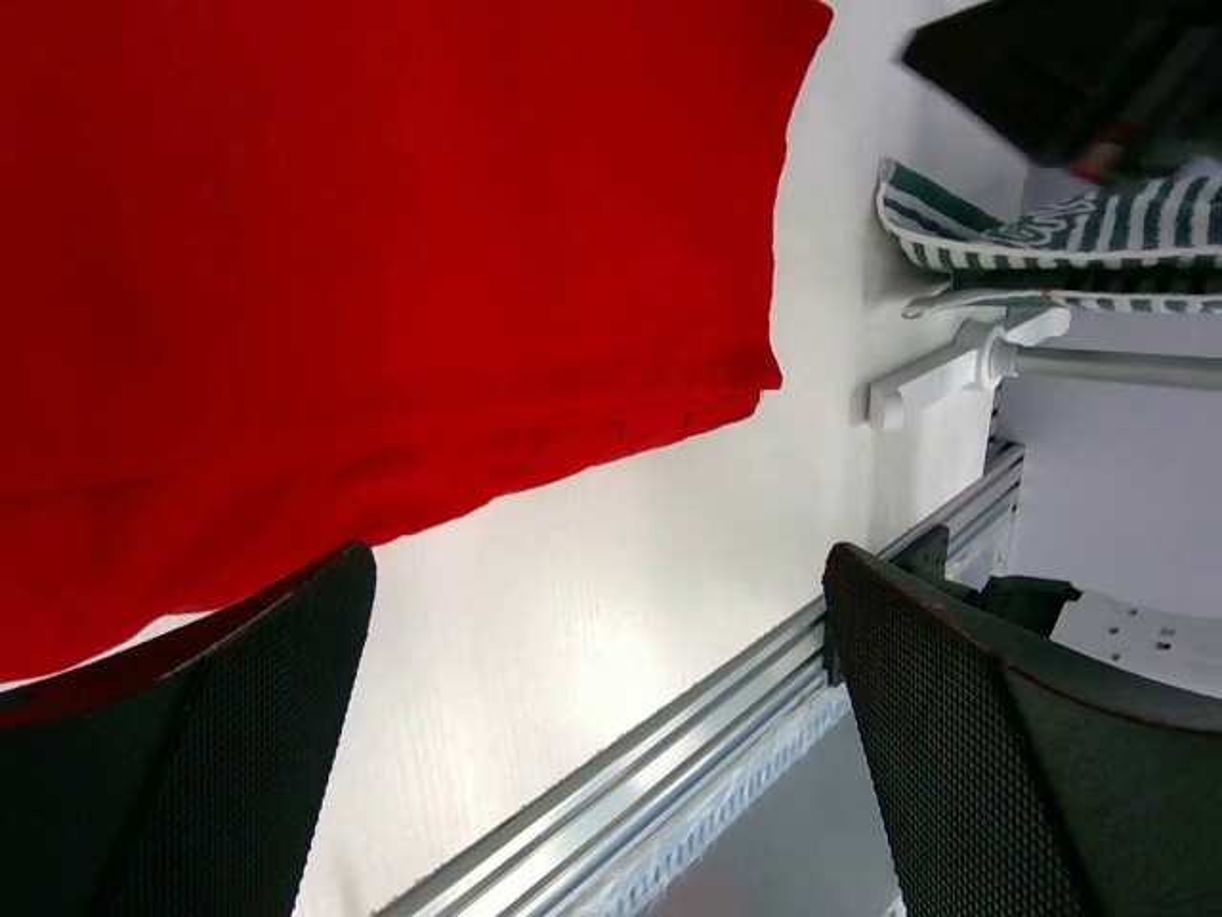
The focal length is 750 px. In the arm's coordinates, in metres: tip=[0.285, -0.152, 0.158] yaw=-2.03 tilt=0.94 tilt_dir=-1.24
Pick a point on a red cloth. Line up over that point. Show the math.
Red cloth: at (363, 268)
Spot straight below the gripper: (332, 448)
Error right in the image ≈ 0.015 m
Error up in the image ≈ 0.054 m
Image right, in the arm's axes = (cos(yaw), sin(yaw)) = (cos(-2.03), sin(-2.03)) = (-0.443, -0.896)
Image up, in the arm's axes = (-sin(yaw), cos(yaw)) = (0.896, -0.443)
Move = error right × image right + error up × image up = 0.015 × (-0.443, -0.896) + 0.054 × (0.896, -0.443) = (0.042, -0.037) m
Goal = tip + move = (0.285, -0.152) + (0.042, -0.037) = (0.327, -0.189) m
Distance to move = √(0.042² + (-0.037)²) = 0.056 m
Lined up already (within 0.02 m)? 0.056 ≥ 0.02, so no
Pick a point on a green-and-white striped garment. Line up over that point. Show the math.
Green-and-white striped garment: at (1152, 234)
Spot straight below the gripper: (332, 448)
Error right in the image ≈ 0.424 m
Error up in the image ≈ 0.071 m
Image right, in the arm's axes = (cos(yaw), sin(yaw)) = (cos(-2.03), sin(-2.03)) = (-0.443, -0.896)
Image up, in the arm's axes = (-sin(yaw), cos(yaw)) = (0.896, -0.443)
Move = error right × image right + error up × image up = 0.424 × (-0.443, -0.896) + 0.071 × (0.896, -0.443) = (-0.124, -0.411) m
Goal = tip + move = (0.285, -0.152) + (-0.124, -0.411) = (0.161, -0.563) m
Distance to move = √((-0.124)² + (-0.411)²) = 0.429 m
Lined up already (within 0.02 m)? 0.429 ≥ 0.02, so no
